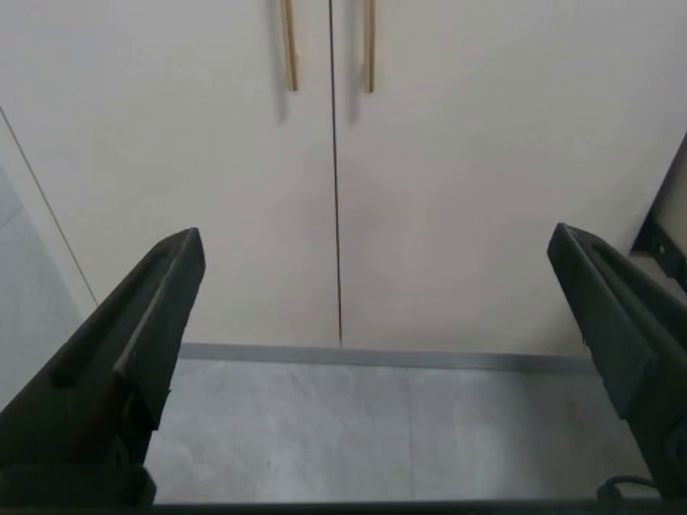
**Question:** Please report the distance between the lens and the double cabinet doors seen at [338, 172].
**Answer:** About 58.9 cm.

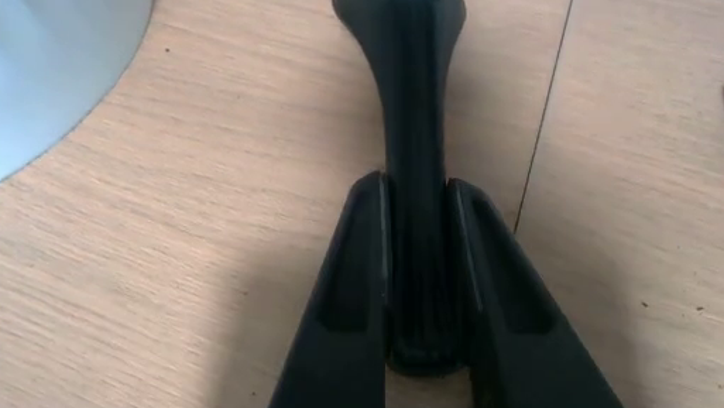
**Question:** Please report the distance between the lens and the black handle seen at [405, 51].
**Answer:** About 13.8 cm.

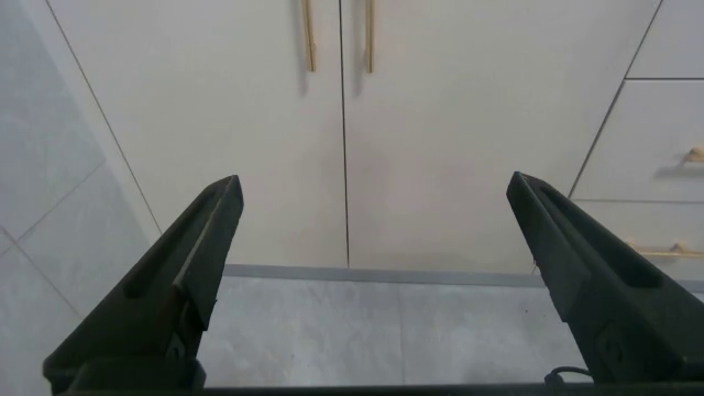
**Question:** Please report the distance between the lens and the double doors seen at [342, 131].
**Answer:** About 58.9 cm.

